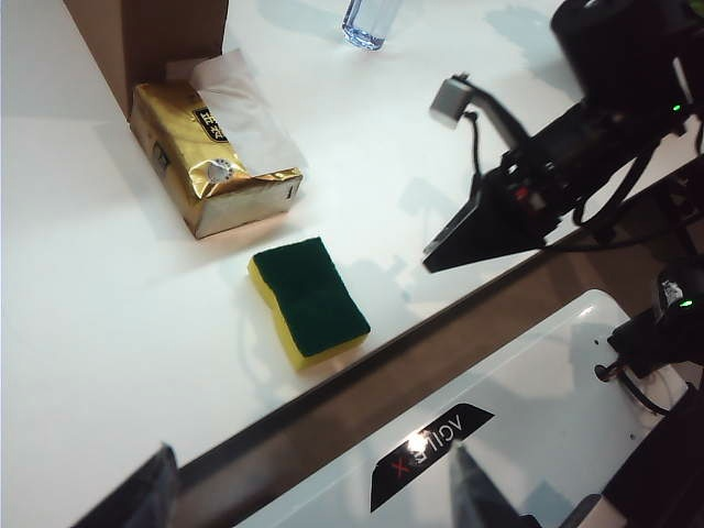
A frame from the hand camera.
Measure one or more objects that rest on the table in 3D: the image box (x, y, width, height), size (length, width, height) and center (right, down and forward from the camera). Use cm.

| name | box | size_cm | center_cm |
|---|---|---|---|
| gold tissue pack | [130, 82, 172, 157] | [13.5, 10.3, 6.5] | [-12.8, -10.1, 46.6] |

